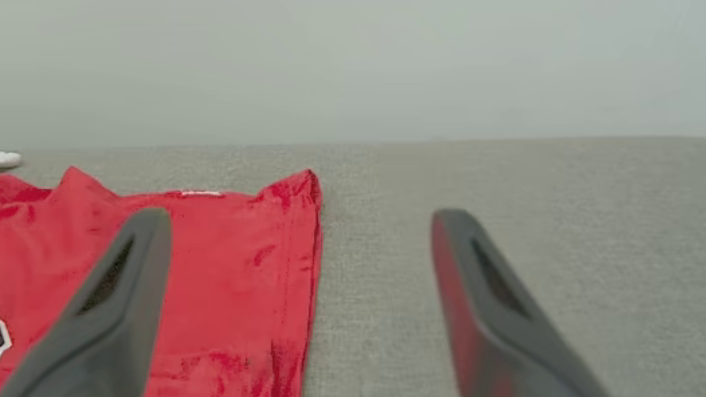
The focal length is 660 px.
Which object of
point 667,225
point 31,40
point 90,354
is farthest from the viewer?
point 31,40

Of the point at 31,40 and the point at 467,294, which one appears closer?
the point at 467,294

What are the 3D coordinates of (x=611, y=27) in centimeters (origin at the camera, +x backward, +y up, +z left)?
(-59.9, 15.2, -22.7)

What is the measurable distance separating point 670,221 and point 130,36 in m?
0.468

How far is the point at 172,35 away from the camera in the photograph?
1.954 feet

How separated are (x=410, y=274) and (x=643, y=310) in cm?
11.1

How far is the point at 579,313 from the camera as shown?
1.059 feet

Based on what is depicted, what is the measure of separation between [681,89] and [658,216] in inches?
11.49

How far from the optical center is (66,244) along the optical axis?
0.347 meters

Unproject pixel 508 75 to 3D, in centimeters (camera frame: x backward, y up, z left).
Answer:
(-62.2, 11.4, -14.2)

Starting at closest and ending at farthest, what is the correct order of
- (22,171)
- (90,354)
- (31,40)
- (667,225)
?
(90,354)
(667,225)
(22,171)
(31,40)

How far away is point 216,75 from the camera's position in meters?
0.616

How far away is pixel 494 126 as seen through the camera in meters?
0.653

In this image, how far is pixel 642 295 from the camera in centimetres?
33.4

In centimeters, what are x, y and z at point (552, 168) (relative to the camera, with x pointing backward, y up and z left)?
(-44.3, 2.0, -12.9)

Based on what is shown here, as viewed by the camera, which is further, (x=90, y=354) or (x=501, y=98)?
(x=501, y=98)

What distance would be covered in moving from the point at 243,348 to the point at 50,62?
1.464ft

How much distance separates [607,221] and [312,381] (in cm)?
20.2

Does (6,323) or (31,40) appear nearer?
(6,323)

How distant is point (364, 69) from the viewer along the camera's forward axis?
0.616 m

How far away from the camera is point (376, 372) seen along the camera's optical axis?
0.291m

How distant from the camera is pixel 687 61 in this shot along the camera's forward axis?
0.617 metres

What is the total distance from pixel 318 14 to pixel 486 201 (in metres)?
0.271
